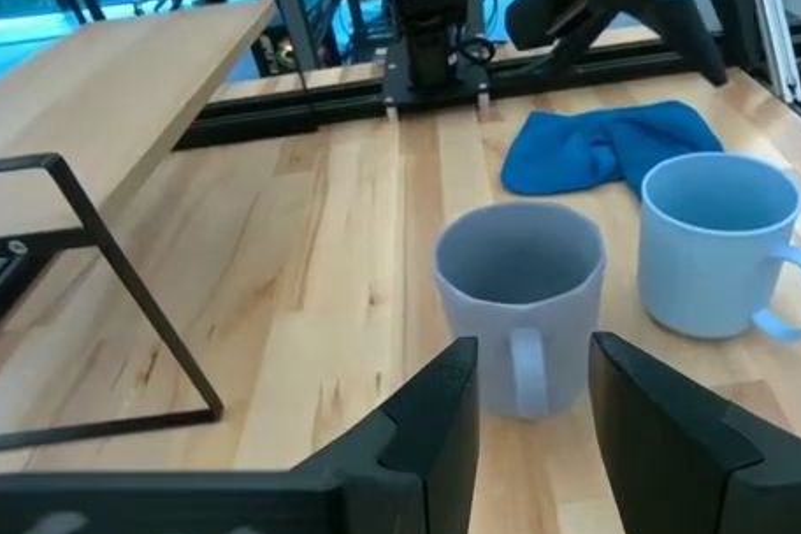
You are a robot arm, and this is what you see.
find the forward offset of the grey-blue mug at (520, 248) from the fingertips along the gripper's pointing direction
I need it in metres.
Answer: 0.218
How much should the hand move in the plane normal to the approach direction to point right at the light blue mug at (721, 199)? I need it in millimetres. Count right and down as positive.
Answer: (143, 31)
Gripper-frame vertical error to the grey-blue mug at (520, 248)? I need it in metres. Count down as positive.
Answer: 0.051
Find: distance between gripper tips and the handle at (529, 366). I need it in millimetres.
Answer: 146
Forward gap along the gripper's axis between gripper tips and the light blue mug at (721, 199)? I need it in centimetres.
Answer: 25.7
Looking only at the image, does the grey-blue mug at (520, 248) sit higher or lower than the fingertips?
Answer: higher
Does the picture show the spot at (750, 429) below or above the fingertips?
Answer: below
